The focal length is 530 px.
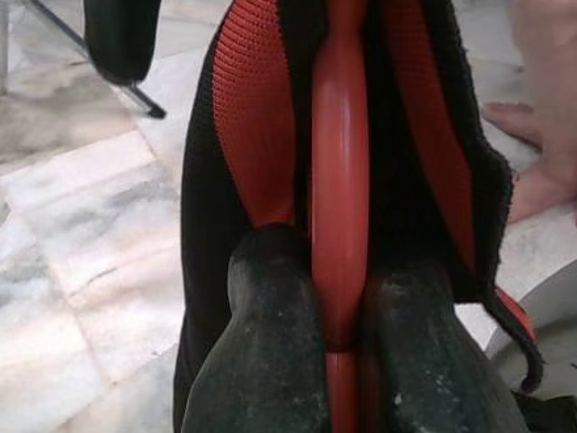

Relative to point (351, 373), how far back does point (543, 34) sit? Roughly 655mm
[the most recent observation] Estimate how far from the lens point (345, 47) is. Roughly 80mm
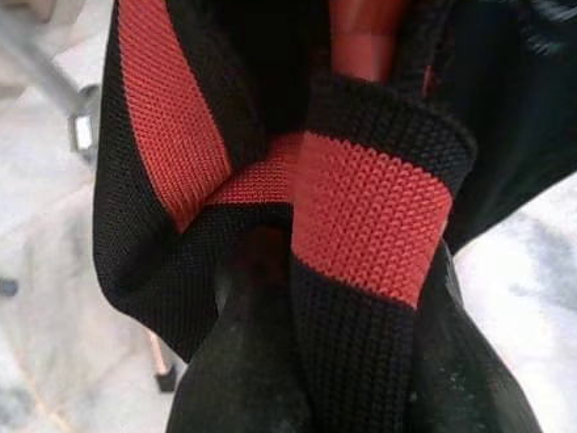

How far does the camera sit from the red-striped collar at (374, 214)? Roughly 55mm
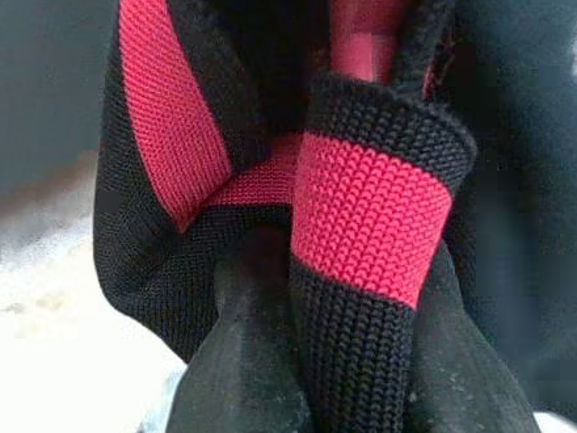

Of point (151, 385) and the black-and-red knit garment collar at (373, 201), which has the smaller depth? The black-and-red knit garment collar at (373, 201)
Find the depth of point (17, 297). Roughly 973mm
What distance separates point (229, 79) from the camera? Roughly 75mm
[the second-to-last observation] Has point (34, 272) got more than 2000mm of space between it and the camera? Nope
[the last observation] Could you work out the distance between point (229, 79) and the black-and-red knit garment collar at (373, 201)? Roughly 32mm
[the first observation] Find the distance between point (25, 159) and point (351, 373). Roughly 1184mm
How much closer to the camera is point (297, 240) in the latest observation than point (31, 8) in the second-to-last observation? 1013mm
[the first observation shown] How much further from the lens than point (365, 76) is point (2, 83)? Roughly 1127mm
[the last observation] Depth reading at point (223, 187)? Roughly 95mm
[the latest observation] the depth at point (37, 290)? Roughly 974mm
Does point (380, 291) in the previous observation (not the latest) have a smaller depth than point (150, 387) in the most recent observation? Yep
